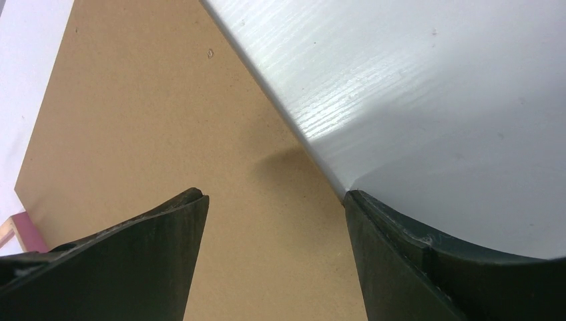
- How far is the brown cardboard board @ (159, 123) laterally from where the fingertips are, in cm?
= left by 8.4
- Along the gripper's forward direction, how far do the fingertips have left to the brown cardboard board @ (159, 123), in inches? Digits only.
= 2.8
